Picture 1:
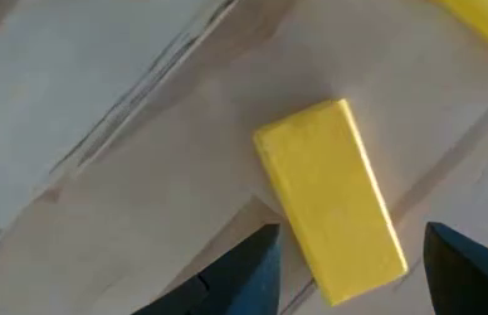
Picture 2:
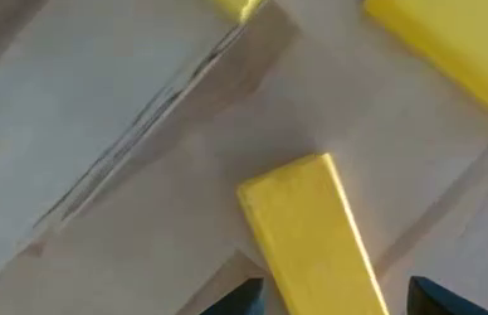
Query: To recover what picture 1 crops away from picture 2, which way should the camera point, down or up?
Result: Up
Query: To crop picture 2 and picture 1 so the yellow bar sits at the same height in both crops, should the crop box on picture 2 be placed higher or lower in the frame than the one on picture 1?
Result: Lower
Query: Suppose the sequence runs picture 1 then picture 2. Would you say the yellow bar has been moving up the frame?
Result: No
